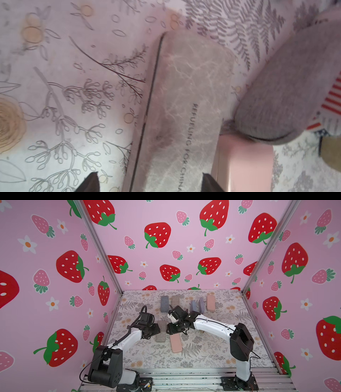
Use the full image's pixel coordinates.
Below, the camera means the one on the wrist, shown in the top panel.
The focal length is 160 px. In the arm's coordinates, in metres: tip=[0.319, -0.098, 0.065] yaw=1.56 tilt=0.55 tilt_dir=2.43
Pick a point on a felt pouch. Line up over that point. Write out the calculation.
Felt pouch: at (295, 80)
Going straight down, the gripper lands at: (143, 161)
Offset right in the picture: about 0.153 m
Offset up in the picture: about 0.056 m
Picture right, in the arm's axes = (cos(yaw), sin(yaw)) = (cos(1.56), sin(1.56)) = (0.011, 1.000)
Picture up, in the arm's axes = (-sin(yaw), cos(yaw)) = (-1.000, 0.011)
Move = offset right * picture right + offset up * picture up = 0.153 * (0.011, 1.000) + 0.056 * (-1.000, 0.011) = (-0.054, 0.154) m
Target = tip + move = (0.319, -0.098) + (-0.054, 0.154) = (0.265, 0.056) m
Length of the move = sqrt((-0.054)^2 + 0.154^2) = 0.163 m
Lined up before the move (within 0.02 m)? 0.163 >= 0.02, so no
